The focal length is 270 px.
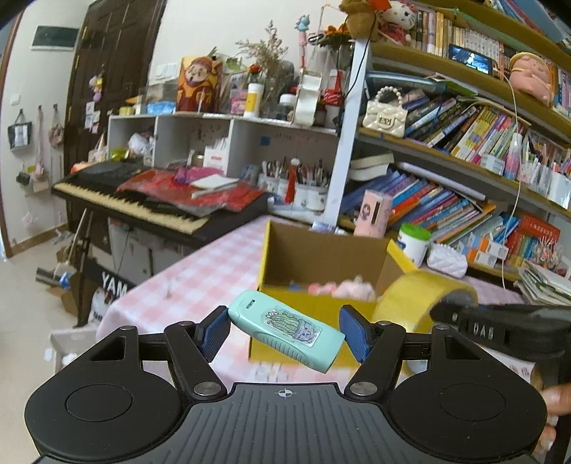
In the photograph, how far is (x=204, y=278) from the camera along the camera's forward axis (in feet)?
1.543

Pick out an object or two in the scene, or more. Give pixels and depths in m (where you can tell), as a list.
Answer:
- keyboard piano (143, 203): 0.725 m
- yellow cardboard box (307, 307)

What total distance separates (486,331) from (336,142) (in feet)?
3.226

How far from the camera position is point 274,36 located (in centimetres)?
74.1

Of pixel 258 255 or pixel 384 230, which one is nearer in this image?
pixel 258 255

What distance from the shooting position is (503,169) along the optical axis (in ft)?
1.897

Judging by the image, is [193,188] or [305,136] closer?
[193,188]

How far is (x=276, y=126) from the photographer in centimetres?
105.5

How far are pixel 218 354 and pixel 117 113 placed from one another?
1554 mm

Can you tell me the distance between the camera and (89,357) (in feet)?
0.208

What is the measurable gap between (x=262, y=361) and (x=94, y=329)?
1068mm

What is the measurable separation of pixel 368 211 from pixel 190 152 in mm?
880

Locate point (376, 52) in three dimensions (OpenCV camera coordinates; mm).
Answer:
(290, -627, 659)

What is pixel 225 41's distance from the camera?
0.949 metres

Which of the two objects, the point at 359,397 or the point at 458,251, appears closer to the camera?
the point at 359,397

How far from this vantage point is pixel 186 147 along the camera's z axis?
1.178 m

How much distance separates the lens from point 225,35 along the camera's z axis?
0.939 metres

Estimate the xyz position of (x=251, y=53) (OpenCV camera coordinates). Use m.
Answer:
(-0.128, -0.692, 0.770)
